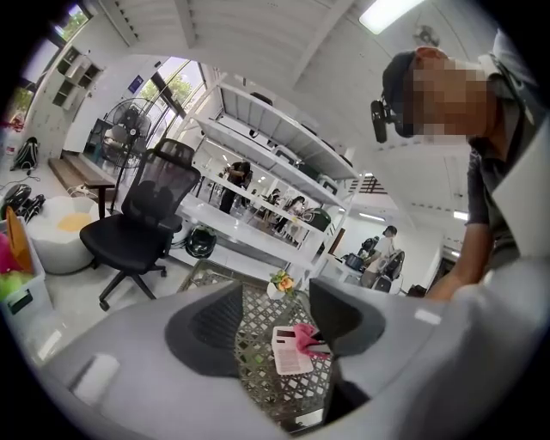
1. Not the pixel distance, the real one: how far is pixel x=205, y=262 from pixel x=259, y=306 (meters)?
0.313 m
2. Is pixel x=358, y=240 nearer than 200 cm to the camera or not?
no
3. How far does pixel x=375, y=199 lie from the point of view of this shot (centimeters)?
362.0 cm
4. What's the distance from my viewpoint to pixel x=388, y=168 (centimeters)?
202.9 cm
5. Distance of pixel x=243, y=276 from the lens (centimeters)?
60.5 cm
